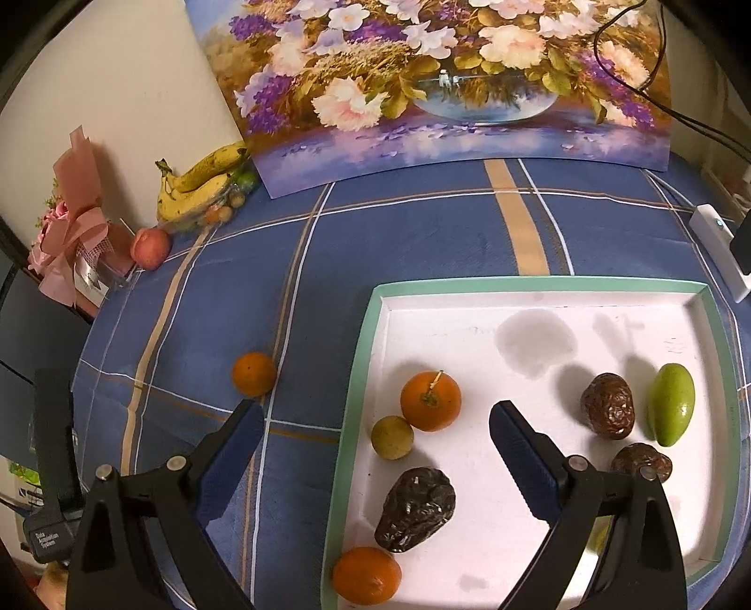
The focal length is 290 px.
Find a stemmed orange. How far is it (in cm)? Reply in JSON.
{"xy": [431, 401], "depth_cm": 14.8}
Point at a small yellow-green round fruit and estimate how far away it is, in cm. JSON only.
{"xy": [392, 438], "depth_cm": 15.3}
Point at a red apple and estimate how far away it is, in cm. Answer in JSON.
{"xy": [150, 247], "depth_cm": 37.8}
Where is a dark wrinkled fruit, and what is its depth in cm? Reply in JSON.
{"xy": [416, 509], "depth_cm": 12.1}
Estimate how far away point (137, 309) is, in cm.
36.5
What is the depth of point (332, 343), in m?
0.22
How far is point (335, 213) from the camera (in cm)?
29.9
